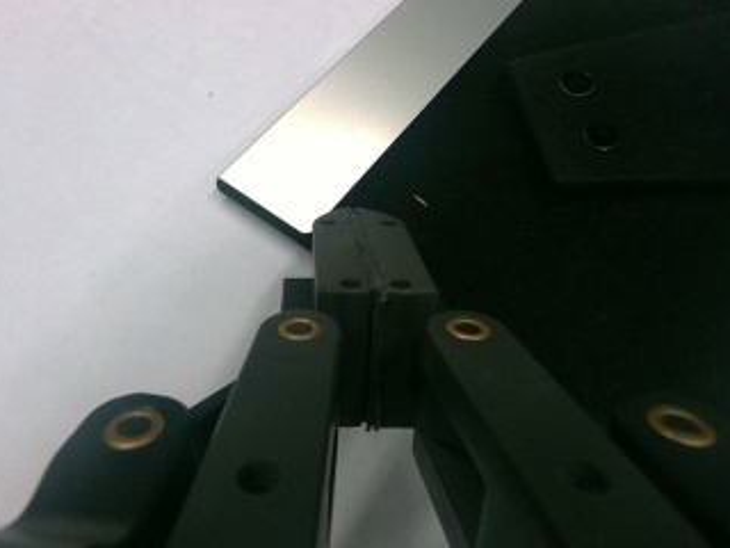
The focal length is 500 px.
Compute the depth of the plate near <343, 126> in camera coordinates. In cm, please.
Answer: 13.3
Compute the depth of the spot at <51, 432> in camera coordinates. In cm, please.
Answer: 9.7
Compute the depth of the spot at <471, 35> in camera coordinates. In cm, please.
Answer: 14.8
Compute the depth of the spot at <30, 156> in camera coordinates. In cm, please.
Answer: 12.8
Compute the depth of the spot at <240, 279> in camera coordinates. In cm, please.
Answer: 11.3
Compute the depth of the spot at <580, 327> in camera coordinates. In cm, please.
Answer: 9.9
